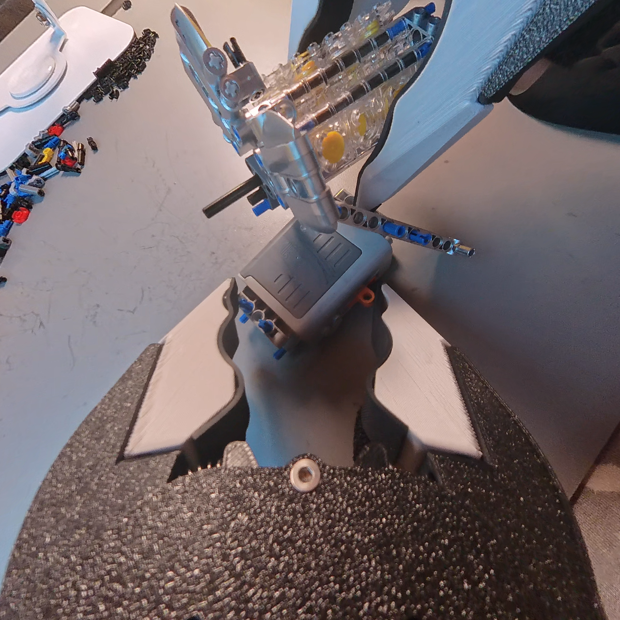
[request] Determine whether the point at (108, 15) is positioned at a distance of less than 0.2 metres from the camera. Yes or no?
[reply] No.
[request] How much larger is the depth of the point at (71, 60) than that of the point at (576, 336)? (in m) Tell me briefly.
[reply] Something like 0.174 metres.
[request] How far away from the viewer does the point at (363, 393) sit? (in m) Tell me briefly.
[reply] Around 0.141 metres.
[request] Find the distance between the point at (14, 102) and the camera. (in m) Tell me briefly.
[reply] It's 0.293 metres away.
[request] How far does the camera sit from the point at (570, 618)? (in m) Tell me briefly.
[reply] 0.039 metres from the camera.
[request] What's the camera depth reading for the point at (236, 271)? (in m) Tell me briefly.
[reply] Around 0.180 metres.
